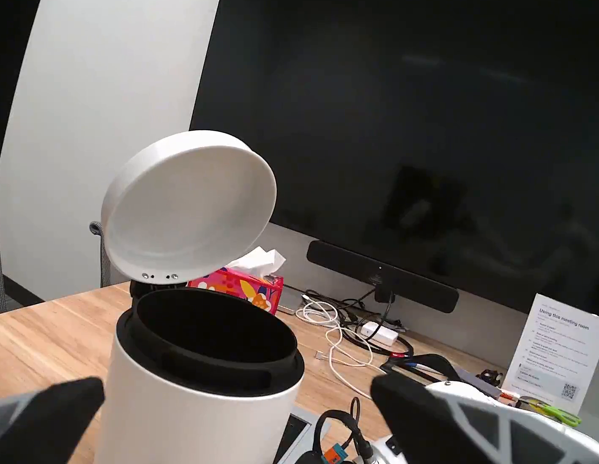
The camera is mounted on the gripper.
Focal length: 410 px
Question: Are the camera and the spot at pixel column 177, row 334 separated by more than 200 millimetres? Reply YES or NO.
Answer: YES

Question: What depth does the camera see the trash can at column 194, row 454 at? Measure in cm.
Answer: 28 centimetres

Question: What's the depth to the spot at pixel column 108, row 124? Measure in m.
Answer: 1.79 metres

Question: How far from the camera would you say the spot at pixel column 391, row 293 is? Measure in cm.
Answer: 124 centimetres

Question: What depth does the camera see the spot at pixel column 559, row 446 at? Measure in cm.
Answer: 7 centimetres

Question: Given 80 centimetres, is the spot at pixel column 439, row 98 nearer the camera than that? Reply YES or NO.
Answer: NO

